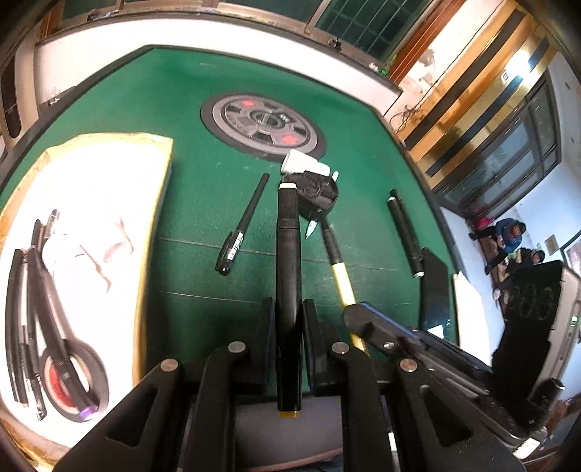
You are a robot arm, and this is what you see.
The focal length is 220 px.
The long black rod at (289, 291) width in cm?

1.3

